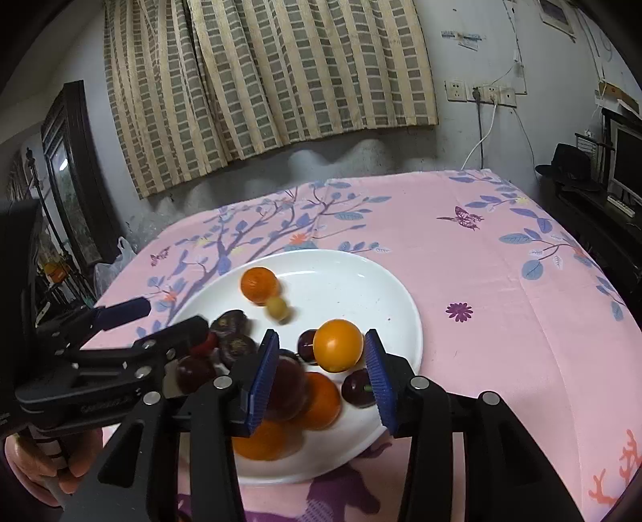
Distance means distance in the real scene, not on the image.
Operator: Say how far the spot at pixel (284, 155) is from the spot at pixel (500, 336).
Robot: 0.978 m
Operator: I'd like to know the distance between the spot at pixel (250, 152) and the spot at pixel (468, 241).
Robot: 0.777 m
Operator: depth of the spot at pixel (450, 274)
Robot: 0.250 m
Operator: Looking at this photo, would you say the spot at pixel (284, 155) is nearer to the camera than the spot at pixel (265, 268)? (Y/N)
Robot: N
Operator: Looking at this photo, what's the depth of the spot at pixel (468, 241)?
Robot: 0.287 m
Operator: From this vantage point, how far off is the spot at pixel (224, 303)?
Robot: 0.285 m
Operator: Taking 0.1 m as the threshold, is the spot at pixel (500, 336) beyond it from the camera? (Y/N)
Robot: Y
